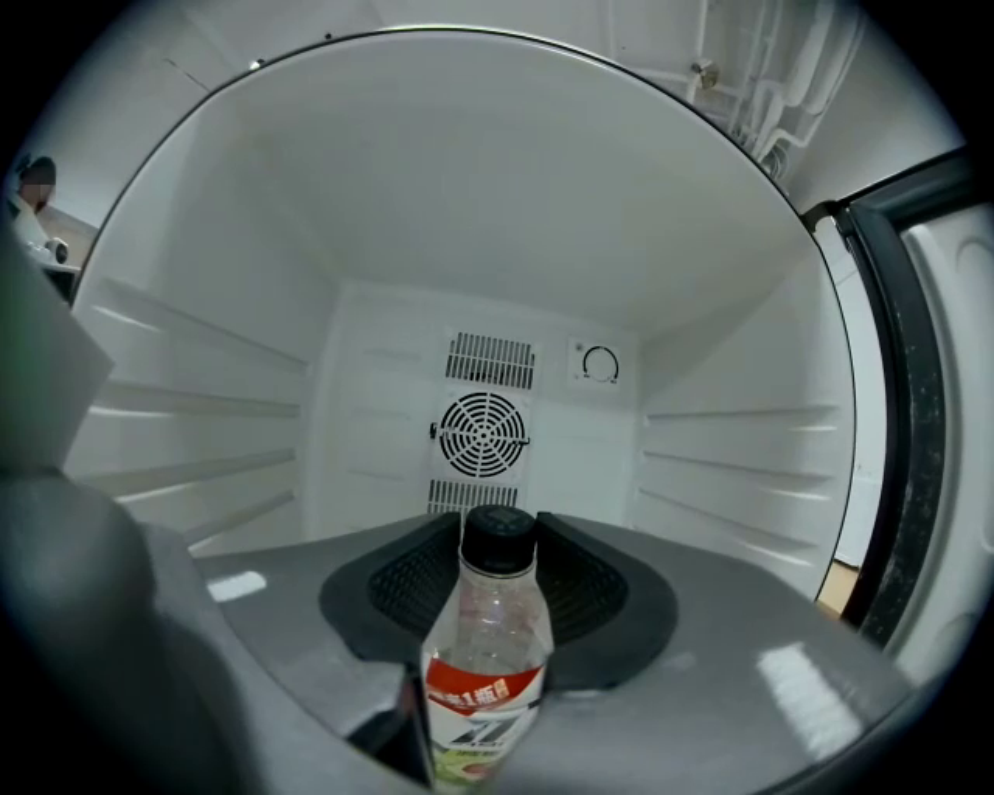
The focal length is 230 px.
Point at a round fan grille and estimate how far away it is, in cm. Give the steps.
Position in the image: (482, 432)
Edges: (472, 393), (492, 476)
Apparent span = sqrt((492 - 472)^2 + (476 - 393)^2) = 85 px
Real span ≈ 8.5 cm
Distance from the camera = focal length * real span / apparent span = 230 * 8.5 / 85 = 23.0 cm
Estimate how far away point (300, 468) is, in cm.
18.1
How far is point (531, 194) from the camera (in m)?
0.108
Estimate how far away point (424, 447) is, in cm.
21.9
